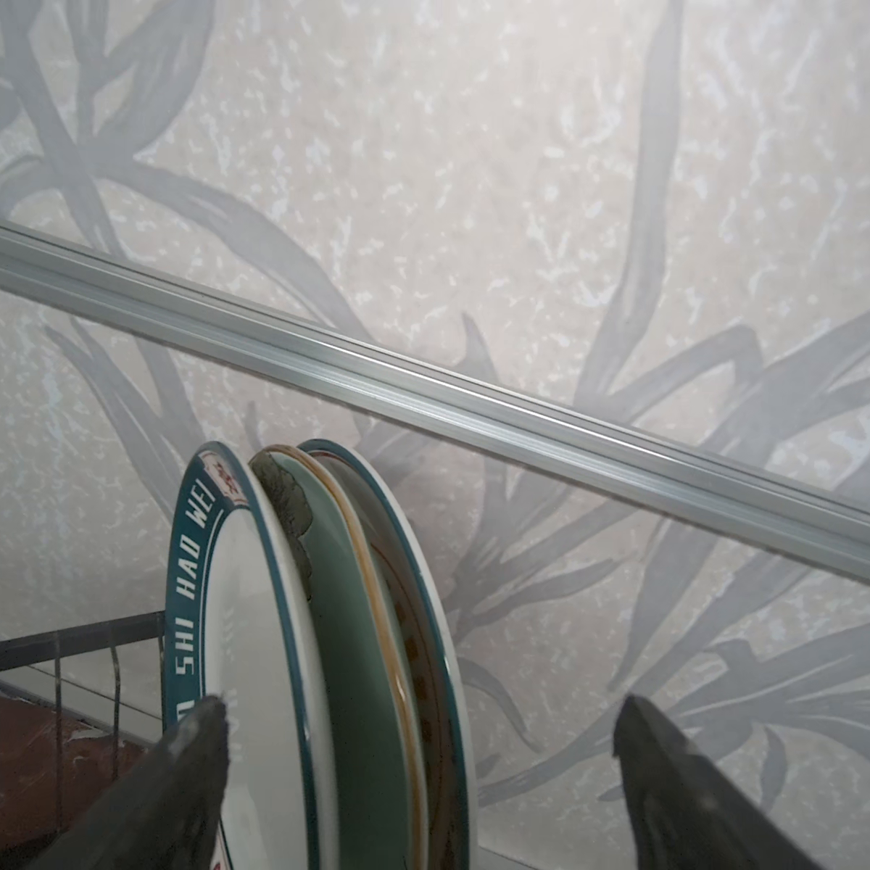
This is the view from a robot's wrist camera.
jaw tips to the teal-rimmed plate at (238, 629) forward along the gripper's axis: 0.114 metres
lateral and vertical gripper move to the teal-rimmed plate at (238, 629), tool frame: 0.090 metres to the left, then 0.099 metres down
